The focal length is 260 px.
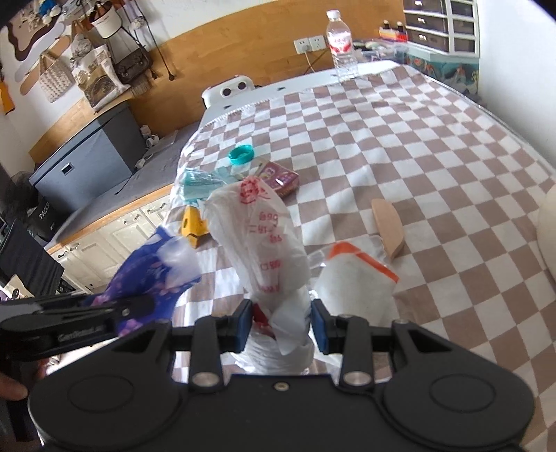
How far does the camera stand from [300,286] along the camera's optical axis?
4.86 inches

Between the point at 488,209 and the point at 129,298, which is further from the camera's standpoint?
the point at 488,209

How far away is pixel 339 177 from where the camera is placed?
0.355 m

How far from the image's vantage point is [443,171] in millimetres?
309

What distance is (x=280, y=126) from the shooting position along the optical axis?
509 mm

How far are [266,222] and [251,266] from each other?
22mm

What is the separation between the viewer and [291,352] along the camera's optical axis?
0.404 ft

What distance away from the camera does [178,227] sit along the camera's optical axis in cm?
38.7

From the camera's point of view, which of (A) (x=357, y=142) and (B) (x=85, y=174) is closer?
(A) (x=357, y=142)

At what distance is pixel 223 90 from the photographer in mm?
930

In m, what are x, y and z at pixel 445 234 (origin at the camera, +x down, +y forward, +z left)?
(-0.007, 0.251, -0.181)

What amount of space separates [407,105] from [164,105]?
1.327 m

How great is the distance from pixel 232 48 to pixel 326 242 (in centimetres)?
132.2

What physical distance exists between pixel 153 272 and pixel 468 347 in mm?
280

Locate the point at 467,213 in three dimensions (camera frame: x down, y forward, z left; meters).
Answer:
(-0.034, 0.257, -0.224)

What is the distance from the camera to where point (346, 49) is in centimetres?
49.7

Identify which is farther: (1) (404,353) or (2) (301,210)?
(2) (301,210)

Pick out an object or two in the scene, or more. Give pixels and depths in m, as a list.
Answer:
- white plastic bag (259,240): 0.119 m
